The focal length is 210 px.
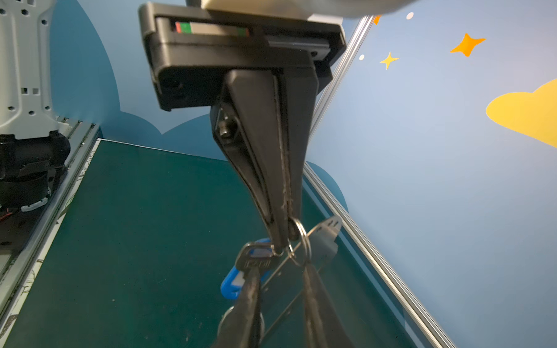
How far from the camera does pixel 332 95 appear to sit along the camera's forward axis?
892mm

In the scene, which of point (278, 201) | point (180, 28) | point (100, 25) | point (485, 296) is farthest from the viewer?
point (100, 25)

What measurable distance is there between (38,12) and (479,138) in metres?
0.810

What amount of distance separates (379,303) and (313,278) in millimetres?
620

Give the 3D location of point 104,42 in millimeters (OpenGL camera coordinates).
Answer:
(-473, 334, -539)

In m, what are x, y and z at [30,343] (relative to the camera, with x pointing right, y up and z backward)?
(-0.298, -0.190, -0.263)

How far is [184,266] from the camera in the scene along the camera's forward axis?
1.369 feet

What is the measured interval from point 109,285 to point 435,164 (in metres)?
0.742

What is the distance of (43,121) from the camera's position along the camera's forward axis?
0.298 metres

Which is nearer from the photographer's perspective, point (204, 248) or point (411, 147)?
point (204, 248)

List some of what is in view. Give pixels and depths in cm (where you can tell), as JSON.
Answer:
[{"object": "green mat", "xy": [141, 228], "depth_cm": 43.7}, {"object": "key", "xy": [254, 260]}]

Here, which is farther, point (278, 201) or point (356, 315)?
point (356, 315)

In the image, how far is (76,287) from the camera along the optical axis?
32.1cm

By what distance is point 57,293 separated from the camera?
0.306 meters

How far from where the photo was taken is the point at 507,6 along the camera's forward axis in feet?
1.513

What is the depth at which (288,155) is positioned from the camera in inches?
4.03

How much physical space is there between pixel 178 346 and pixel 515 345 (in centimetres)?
61.0

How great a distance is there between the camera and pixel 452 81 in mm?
538
